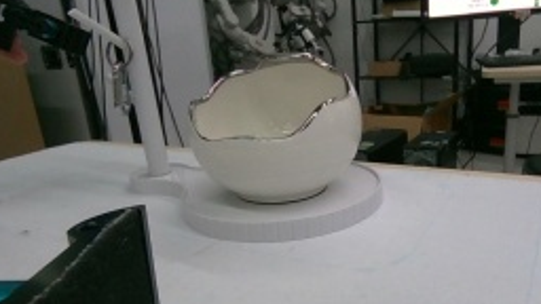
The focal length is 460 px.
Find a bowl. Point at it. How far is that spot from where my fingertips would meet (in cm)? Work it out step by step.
Where the fingertips would meet: pixel (359, 239), depth ≈ 11.2 cm
Bowl: pixel (275, 117), depth ≈ 40.2 cm
Forward = object depth − fingertip depth = 40.2 − 11.2 = 29.0 cm
Right of the fingertips ≈ -4.9 cm
Down from the fingertips ≈ -8.6 cm
Total distance = √(forward² + right² + down²) = √(29.0² + (-4.9)² + (-8.6)²) = 30.6 cm
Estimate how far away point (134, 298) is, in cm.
8.6
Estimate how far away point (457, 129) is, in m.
2.742
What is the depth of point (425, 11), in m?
1.617
